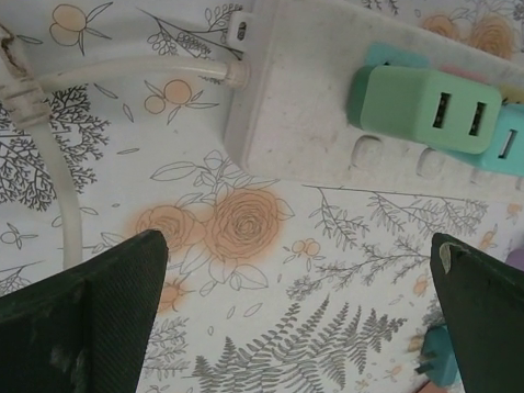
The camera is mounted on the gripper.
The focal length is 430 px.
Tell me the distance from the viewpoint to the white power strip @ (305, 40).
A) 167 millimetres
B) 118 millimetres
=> A
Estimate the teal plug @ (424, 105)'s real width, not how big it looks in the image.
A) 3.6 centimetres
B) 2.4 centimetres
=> B
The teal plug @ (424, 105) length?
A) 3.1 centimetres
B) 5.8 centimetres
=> B
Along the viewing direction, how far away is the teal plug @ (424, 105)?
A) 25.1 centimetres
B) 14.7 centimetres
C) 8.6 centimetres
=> B
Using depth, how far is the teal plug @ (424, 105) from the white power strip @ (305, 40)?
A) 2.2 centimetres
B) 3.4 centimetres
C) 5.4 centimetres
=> C
